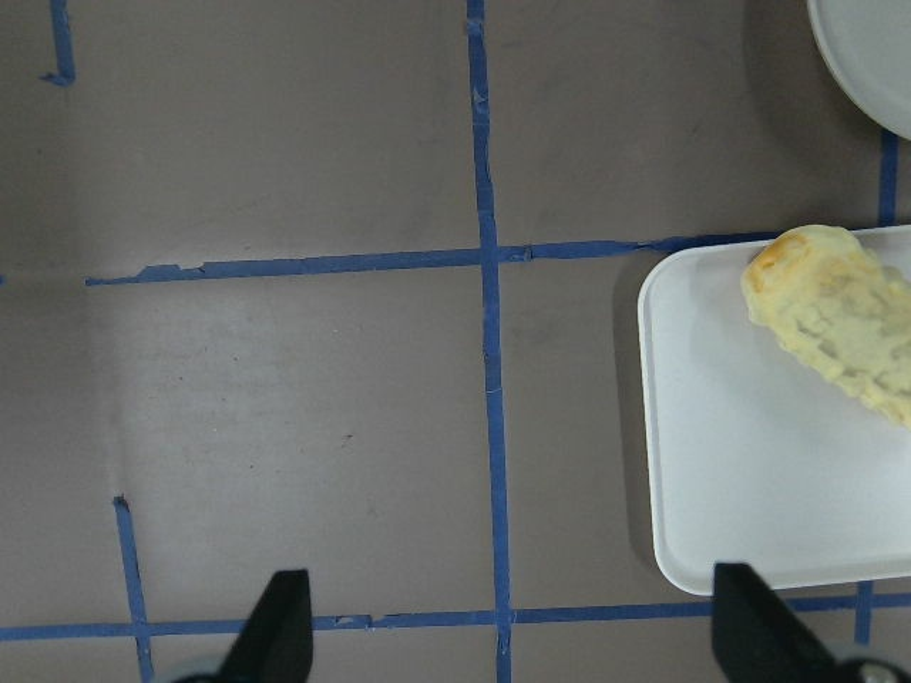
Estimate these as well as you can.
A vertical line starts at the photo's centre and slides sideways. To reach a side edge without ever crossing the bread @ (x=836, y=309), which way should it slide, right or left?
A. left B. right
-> A
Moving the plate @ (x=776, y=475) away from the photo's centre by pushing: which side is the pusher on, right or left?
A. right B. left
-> B
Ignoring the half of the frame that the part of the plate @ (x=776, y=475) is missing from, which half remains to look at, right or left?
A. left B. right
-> B
